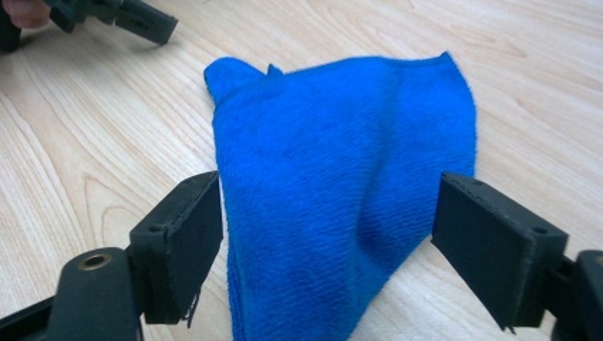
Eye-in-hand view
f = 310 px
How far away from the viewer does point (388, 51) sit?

23.9 cm

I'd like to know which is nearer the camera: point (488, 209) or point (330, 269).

point (488, 209)

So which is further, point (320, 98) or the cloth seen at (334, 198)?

point (320, 98)

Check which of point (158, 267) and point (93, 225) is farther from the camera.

point (93, 225)

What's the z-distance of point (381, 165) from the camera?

16.6 cm

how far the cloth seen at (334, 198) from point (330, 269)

3.4 cm

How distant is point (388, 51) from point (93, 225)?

23.0 cm

